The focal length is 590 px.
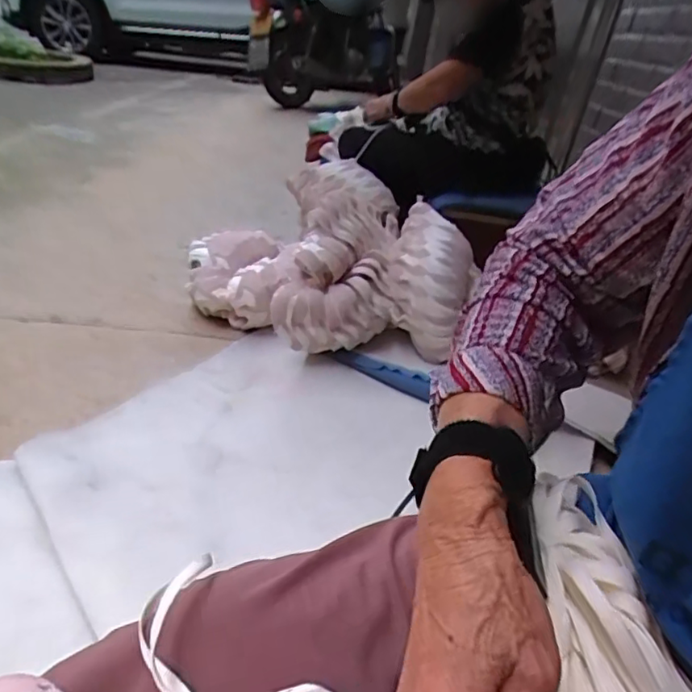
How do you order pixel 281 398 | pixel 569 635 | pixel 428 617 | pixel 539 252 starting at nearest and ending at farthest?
pixel 428 617 < pixel 569 635 < pixel 539 252 < pixel 281 398

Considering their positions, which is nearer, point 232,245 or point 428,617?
point 428,617

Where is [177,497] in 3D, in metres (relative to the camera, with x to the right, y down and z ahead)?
(-0.255, 0.229, 0.890)

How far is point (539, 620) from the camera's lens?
0.24m

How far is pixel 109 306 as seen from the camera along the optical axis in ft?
4.81

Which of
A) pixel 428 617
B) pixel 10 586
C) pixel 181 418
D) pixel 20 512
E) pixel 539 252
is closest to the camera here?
pixel 428 617

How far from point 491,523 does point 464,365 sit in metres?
0.09

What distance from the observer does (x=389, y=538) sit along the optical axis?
401mm

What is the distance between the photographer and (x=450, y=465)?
0.28m

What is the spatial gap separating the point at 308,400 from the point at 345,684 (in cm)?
85.2

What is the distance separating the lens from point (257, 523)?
89.3 centimetres

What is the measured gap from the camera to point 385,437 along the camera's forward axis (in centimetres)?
106.5

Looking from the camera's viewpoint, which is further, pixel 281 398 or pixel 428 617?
pixel 281 398

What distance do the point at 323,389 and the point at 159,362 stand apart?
35.8 centimetres

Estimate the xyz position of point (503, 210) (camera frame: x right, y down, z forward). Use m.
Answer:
(0.465, -0.400, 1.731)

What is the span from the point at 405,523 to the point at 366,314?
35.08 inches

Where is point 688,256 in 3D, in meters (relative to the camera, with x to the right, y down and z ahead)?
(0.164, -0.043, 0.281)

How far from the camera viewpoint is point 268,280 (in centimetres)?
139.7

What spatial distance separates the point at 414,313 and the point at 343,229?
0.25 m

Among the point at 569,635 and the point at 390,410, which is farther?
the point at 390,410

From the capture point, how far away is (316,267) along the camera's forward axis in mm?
1259

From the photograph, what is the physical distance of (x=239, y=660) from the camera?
32.0cm

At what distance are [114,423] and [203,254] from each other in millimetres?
583
